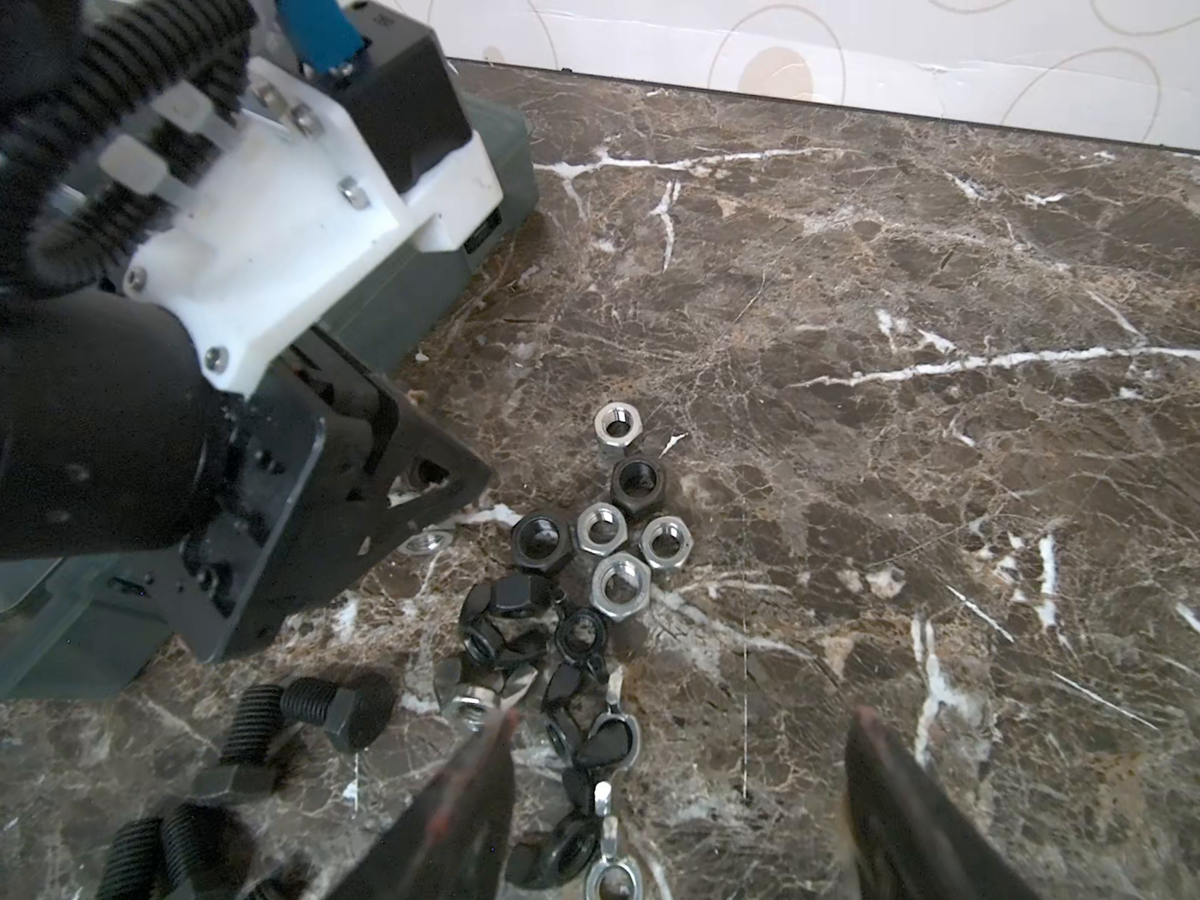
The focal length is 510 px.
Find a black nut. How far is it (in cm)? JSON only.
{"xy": [636, 480], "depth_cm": 23.2}
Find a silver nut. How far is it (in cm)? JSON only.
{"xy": [621, 576], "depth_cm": 21.6}
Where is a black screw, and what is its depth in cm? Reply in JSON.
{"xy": [347, 712], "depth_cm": 17.4}
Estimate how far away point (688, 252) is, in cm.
29.9
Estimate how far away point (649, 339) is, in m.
0.27
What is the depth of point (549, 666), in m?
0.20
